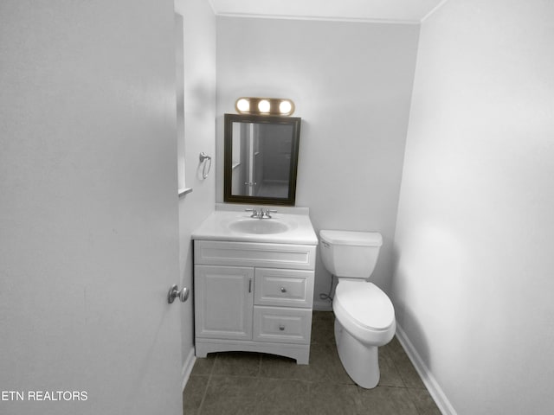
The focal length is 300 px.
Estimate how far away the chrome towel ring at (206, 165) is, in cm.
202.7
